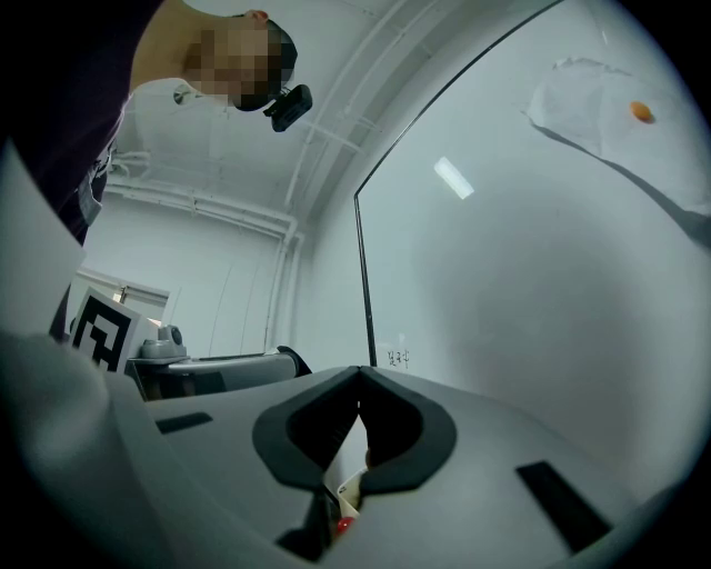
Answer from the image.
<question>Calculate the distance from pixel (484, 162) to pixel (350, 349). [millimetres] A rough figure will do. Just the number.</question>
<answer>1037</answer>
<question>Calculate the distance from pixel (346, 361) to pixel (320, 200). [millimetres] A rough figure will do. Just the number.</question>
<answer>2233</answer>
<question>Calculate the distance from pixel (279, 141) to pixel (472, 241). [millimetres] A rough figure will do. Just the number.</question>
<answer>2540</answer>
